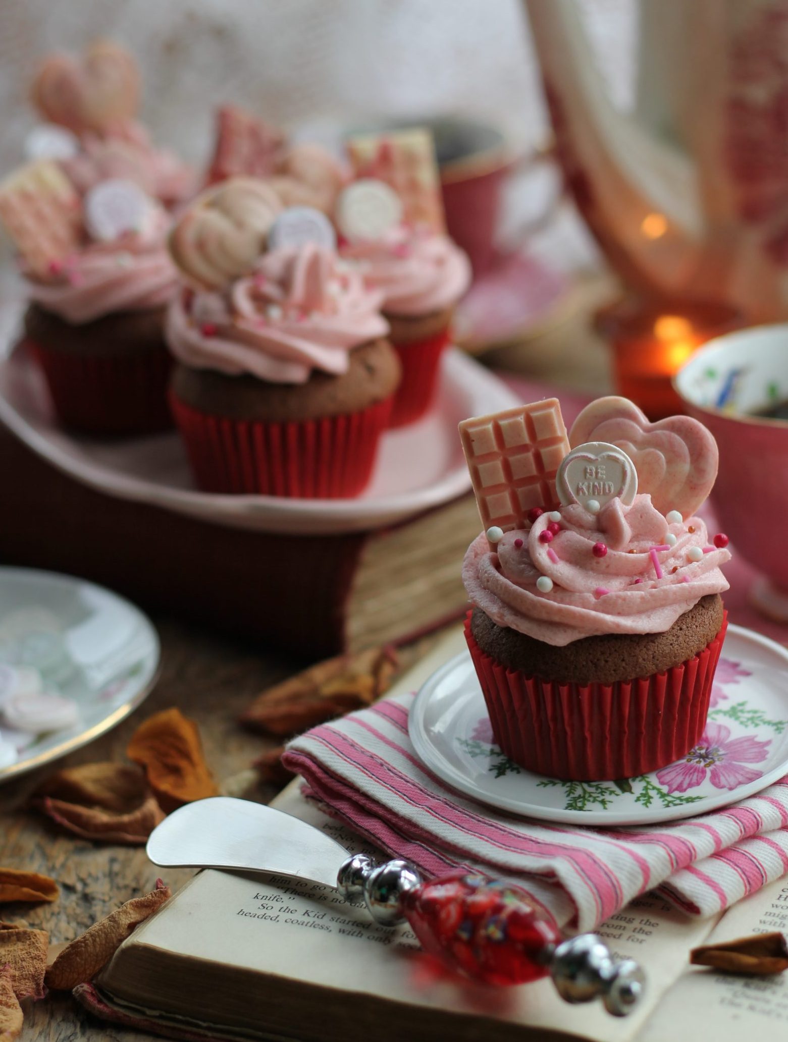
longest extent of the pink buttercream frosting swirl at pixel (594,576):
0.070 m
